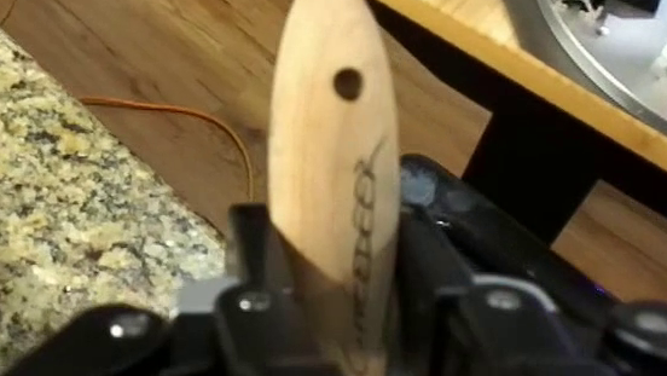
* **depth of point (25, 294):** 382 mm
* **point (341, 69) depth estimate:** 149 mm
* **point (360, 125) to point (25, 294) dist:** 278 mm
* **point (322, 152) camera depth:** 150 mm
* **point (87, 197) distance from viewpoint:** 418 mm
